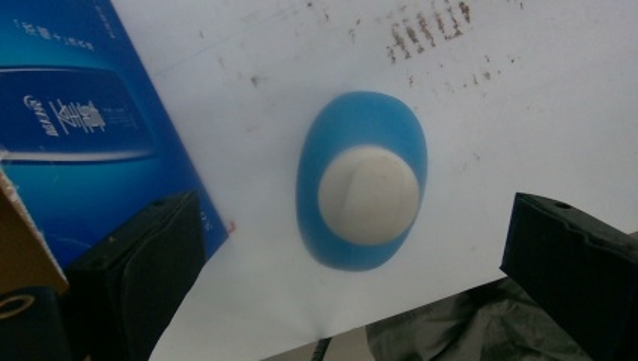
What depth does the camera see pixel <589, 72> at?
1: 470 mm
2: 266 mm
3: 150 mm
2

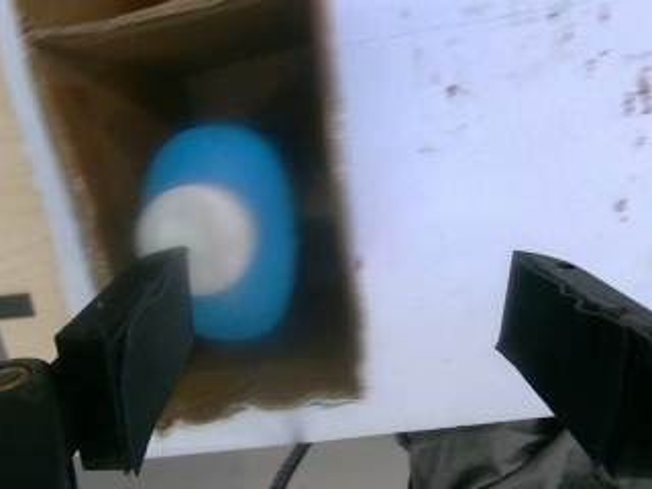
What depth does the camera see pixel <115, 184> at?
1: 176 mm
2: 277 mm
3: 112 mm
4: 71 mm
1

